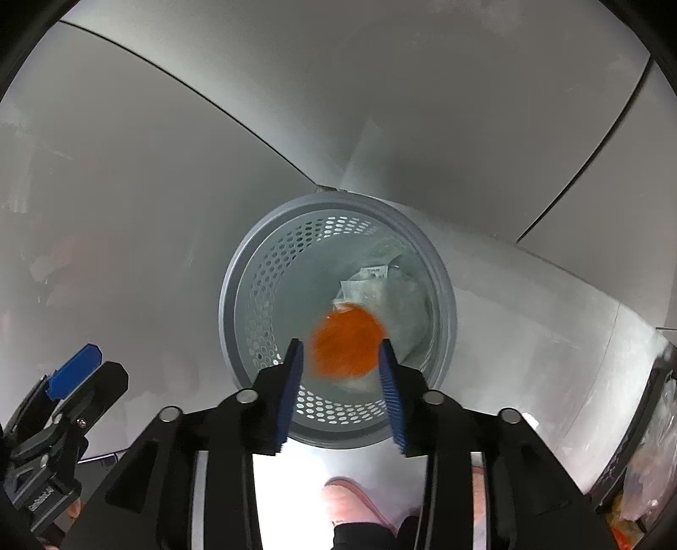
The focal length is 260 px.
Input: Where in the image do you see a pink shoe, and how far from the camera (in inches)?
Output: [351, 495], 17.1 inches
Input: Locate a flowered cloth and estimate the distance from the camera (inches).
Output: This image doesn't seem to have a flowered cloth in it.
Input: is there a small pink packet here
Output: no
